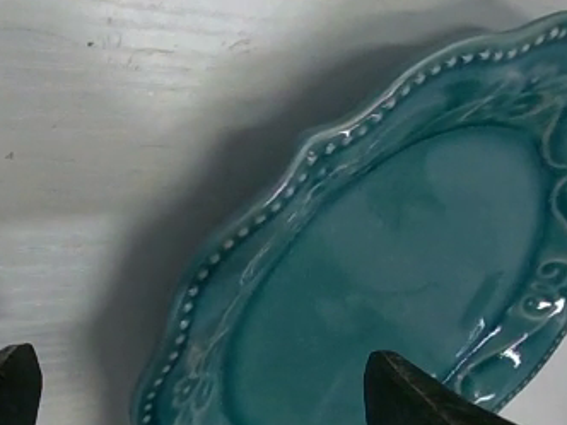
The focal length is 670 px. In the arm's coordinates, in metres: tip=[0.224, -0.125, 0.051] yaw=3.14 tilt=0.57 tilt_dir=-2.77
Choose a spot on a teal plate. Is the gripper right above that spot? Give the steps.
Teal plate: pixel (443, 229)
Where the gripper would land: (168, 324)
Error right in the image: about 0.107 m
Error up in the image: about -0.018 m, after correcting for the viewing angle (in raw pixels, the point is above the landing spot)
Image right, in the arm's axes = (cos(yaw), sin(yaw)) = (cos(3.14), sin(3.14)) = (-1.000, 0.002)
Image up, in the arm's axes = (-sin(yaw), cos(yaw)) = (-0.002, -1.000)
Move = error right * image right + error up * image up = 0.107 * (-1.000, 0.002) + (-0.018) * (-0.002, -1.000) = (-0.107, 0.018) m
Goal = tip + move = (0.224, -0.125) + (-0.107, 0.018) = (0.117, -0.107) m
Distance to move = sqrt((-0.107)^2 + 0.018^2) = 0.109 m
Lined up (within 0.02 m)? 0.109 >= 0.02, so no
